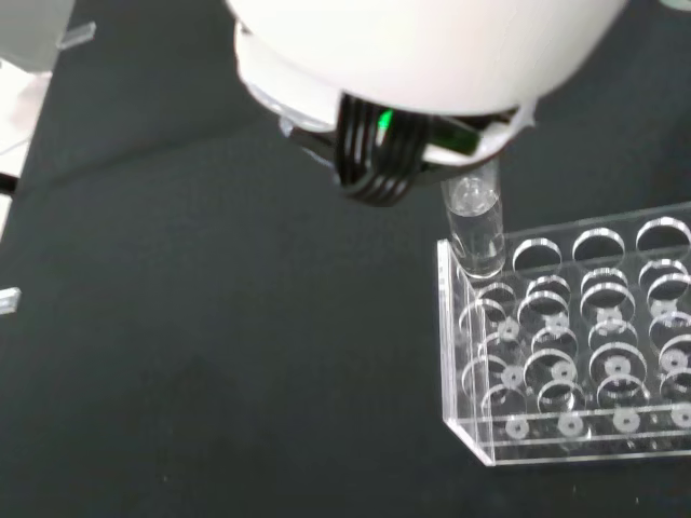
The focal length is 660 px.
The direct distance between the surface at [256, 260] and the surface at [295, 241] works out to 2.9 cm.
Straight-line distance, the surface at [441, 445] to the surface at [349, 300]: 10.1 cm.
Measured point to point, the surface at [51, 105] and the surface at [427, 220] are 40.0 cm apart.
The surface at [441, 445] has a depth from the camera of 32.7 cm.
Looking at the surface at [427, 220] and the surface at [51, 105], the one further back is the surface at [51, 105].
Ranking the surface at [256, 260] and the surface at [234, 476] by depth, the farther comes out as the surface at [256, 260].
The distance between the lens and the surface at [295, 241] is 42.2 cm.
